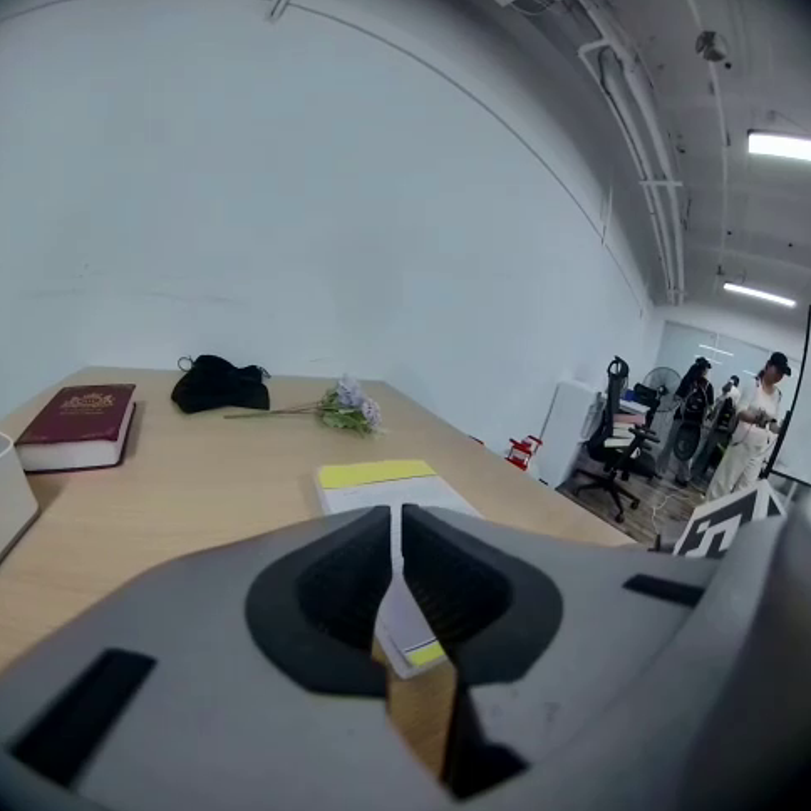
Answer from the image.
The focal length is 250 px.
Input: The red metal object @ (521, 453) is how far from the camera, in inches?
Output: Its depth is about 44.9in.
